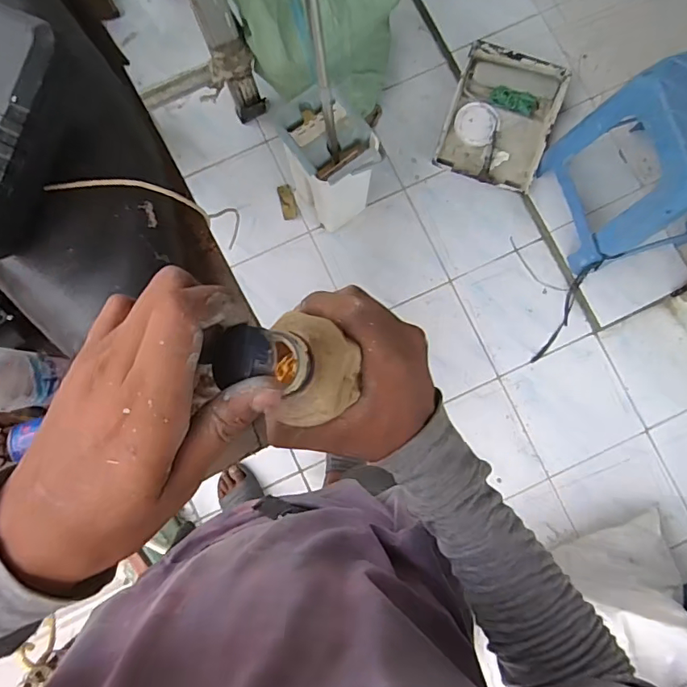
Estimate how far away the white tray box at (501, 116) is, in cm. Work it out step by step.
Endpoints: (524, 53), (479, 181)
Physical size ~ 38.2 cm
Size in pixels = sqrt((524 - 479)**2 + (181 - 53)**2) = 136 px
Focal length ~ 490 px
Depth = focal length * physical size / size in pixels = 490 * 38.2 / 136 = 137.6 cm
